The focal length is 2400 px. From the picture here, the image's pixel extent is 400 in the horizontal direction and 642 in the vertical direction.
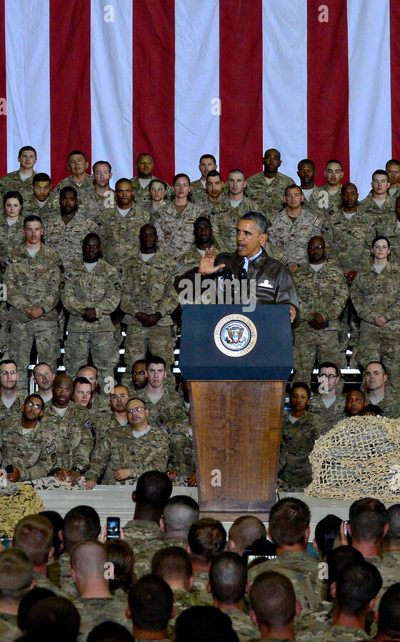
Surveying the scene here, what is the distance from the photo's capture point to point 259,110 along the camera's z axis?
914 inches

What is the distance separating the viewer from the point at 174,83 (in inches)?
919

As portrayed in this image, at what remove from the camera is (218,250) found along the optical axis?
19.9m

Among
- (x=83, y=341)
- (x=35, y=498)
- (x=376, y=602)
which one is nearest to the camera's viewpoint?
(x=376, y=602)

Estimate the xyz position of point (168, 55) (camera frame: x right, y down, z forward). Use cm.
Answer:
(-31, -258, 2332)

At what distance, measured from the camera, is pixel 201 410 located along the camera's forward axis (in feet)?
41.9

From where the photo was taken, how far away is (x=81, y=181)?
21589 millimetres

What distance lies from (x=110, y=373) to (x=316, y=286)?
1826 mm

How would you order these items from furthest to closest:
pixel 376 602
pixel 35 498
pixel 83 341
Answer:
pixel 83 341, pixel 35 498, pixel 376 602

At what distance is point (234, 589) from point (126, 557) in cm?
98

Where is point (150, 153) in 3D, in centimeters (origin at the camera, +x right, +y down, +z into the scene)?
(-48, -161, 2309)

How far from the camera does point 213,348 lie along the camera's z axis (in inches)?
500

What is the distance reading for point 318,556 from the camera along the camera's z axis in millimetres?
10978

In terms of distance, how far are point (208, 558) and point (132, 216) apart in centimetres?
1127

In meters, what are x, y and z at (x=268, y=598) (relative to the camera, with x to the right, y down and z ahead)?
(0.21, 0.87, 7.50)

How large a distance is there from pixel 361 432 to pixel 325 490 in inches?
17.2

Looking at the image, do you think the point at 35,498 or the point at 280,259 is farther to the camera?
the point at 280,259

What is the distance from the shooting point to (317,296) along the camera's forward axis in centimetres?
1954

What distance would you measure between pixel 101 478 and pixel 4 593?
8.84 m

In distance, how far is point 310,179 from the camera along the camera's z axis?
71.1ft

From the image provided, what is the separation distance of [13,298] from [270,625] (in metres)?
12.1

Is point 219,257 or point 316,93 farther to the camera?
point 316,93

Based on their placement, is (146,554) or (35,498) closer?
(146,554)
